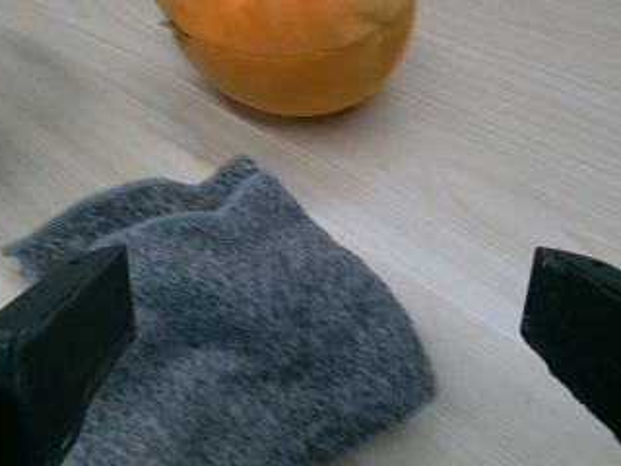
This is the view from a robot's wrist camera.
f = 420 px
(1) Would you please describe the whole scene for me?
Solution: A fuzzy grey cloth with a blue-grey edge lies folded on a light wood-grain surface. Behind it, at the top of the view, is part of a rounded orange object that looks soft and has a visible seam. Two dark gripper fingers come into view from the left and right sides.
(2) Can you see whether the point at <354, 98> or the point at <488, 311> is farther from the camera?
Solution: Measured from the camera, the farther of the point at <354, 98> and the point at <488, 311> is the point at <354, 98>.
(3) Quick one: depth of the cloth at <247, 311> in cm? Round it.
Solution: The distance between the lens and the cloth at <247, 311> is 16 centimetres.
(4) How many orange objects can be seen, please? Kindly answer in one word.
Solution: One
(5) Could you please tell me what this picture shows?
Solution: The picture shows a folded grey cloth and a rounded orange object on a pale wood-grain surface, with dark gripper fingers at the left and right edges.
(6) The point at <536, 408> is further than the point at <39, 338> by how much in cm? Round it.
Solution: The extra depth of the point at <536, 408> over the point at <39, 338> is 12 centimetres.
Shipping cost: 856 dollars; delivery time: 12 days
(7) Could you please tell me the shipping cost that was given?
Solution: 856 dollars
